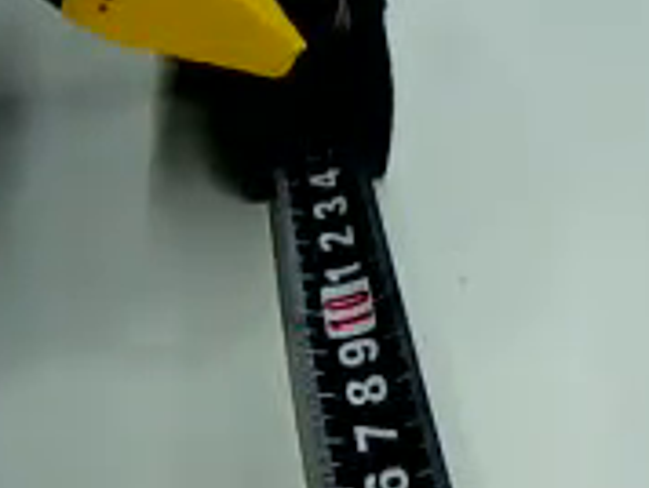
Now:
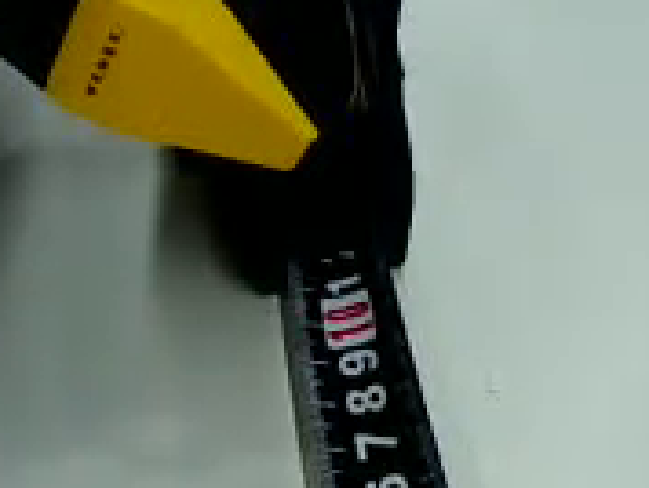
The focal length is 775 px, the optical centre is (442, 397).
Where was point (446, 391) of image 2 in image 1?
[428, 296]
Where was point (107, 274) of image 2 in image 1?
[108, 199]
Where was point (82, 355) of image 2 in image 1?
[83, 272]
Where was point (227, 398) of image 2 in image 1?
[222, 306]
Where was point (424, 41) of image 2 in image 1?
out of view
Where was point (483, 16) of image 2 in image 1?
out of view
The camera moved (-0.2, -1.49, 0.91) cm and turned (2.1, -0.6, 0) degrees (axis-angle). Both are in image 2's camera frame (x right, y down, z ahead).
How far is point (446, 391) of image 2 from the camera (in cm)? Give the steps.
In image 1: (428, 296)
Lens distortion: small
Without the rotation = (428, 296) rotated by (-2.1, 0.6, 0) degrees = (436, 325)
Disparity in y = 325 - 391 = -66 px
Pixels from centre = 325 - 397 = -72 px
Depth = (focal length * move down - pixels from centre * move ahead) / disparity = (775 * (-1.49) - (-72) * 0.91) / (-66) = (-1154.75 - (-65.52)) / (-66) = -1089.23 / (-66) = 16.5 cm
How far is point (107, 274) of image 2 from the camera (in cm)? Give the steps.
In image 1: (108, 199)
Lens distortion: too large to triangulate
Estimated depth ≈ 18.4 cm
